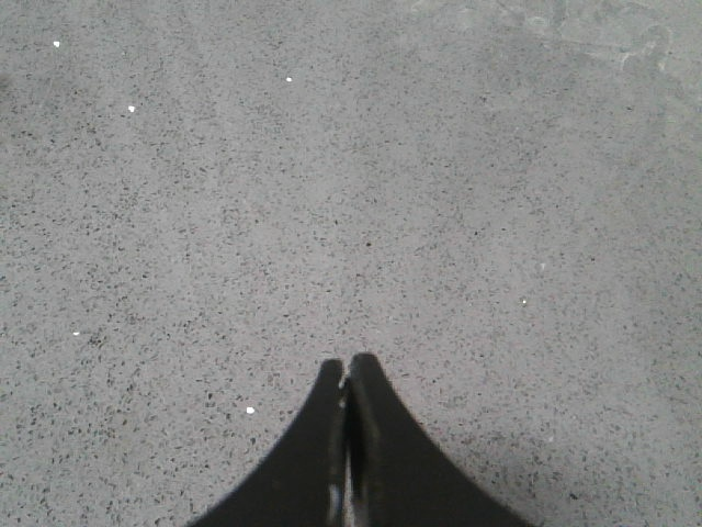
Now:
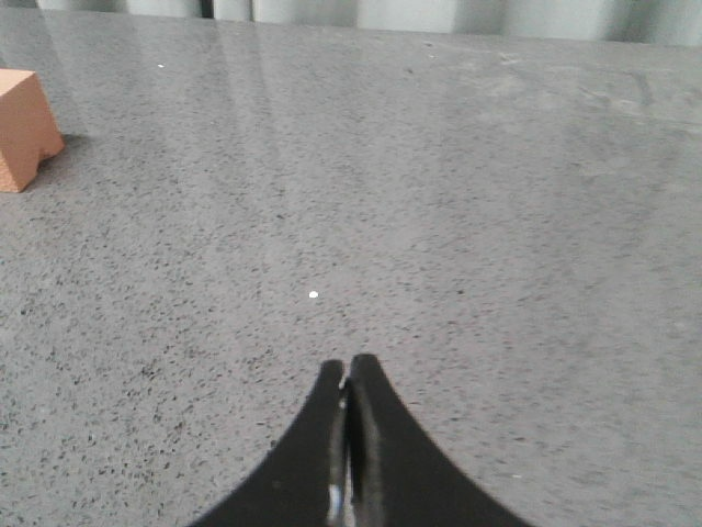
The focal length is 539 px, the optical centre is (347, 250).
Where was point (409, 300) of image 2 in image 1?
[324, 255]
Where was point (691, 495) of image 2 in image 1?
[529, 412]
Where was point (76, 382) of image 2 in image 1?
[32, 355]
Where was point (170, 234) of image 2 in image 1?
[96, 194]
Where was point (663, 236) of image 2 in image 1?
[546, 177]
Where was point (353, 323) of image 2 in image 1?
[275, 281]
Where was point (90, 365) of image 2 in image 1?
[42, 337]
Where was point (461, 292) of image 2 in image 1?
[368, 244]
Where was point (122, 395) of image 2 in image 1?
[76, 364]
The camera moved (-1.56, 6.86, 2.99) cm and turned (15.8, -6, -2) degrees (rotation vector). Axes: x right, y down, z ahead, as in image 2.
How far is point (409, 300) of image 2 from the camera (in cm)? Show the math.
Same point in image 1: (324, 255)
Lens distortion: small
With the camera's turn undone = (324, 255) rotated by (-15.8, 6, 2) degrees = (378, 408)
Parallax in y = 408 − 300 = 108 px
Pixels from centre = 408 − 250 = 158 px
Depth = (focal length × move down − pixels from centre × move ahead) / parallax = (539 × 6.86 − 158 × 2.99) / 108 = (3697.54 − 472.42) / 108 = 3225.12 / 108 = 29.9 cm
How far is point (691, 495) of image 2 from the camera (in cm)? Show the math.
Same point in image 1: (529, 412)
Lens distortion: small
With the camera's turn undone = (529, 412) rotated by (-15.8, 6, 2) degrees = (616, 616)
Parallax in y = 616 − 495 = 121 px
Pixels from centre = 616 − 250 = 366 px
Depth = (focal length × move down − pixels from centre × move ahead) / parallax = (539 × 6.86 − 366 × 2.99) / 121 = (3697.54 − 1094.34) / 121 = 2603.2 / 121 = 21.5 cm
